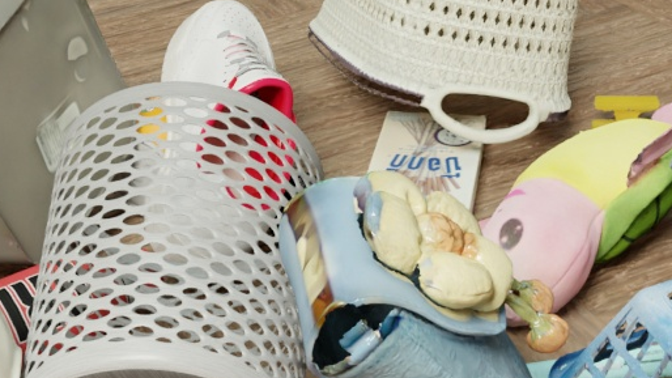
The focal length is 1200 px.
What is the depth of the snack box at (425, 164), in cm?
91.0
